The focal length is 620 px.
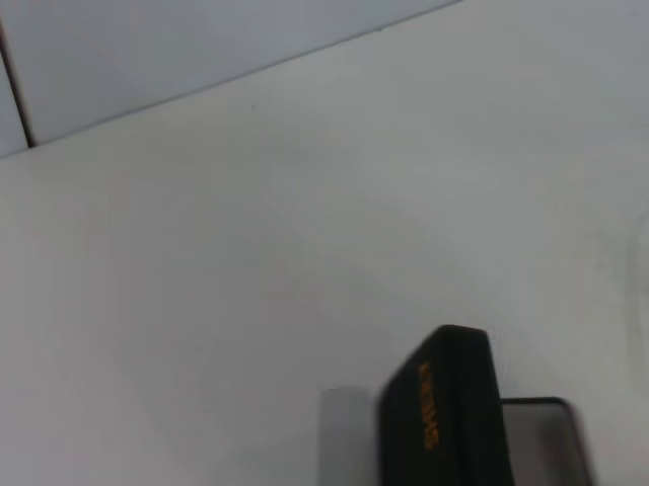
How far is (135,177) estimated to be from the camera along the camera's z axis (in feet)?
1.256

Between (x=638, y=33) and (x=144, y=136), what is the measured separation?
39.3 centimetres

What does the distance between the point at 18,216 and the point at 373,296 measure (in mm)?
210

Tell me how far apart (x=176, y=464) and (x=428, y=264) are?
0.554 ft

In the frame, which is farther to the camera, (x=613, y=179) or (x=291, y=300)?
(x=613, y=179)

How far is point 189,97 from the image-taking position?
16.68 inches

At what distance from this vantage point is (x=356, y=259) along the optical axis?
1.148 feet

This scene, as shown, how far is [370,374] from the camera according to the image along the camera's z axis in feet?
1.024

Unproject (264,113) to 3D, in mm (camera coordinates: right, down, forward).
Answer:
(-36, -89, 416)

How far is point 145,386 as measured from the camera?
1.007 ft

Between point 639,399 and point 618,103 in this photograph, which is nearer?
point 639,399

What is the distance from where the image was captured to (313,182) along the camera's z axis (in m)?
0.379

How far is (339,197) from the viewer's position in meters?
0.375

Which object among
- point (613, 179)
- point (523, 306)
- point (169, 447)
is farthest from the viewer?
point (613, 179)

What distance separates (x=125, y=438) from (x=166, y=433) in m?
0.019

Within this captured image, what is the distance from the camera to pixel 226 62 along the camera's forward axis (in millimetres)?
419

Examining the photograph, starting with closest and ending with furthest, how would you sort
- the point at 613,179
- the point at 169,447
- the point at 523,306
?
the point at 169,447
the point at 523,306
the point at 613,179

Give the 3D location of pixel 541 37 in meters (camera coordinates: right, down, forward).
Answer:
(0.173, -0.162, 0.484)

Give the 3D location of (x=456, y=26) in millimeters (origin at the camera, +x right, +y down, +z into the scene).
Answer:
(108, -171, 484)

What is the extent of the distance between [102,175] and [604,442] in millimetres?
314

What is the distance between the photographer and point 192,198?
37.3 cm

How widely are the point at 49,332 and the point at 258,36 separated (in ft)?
0.756
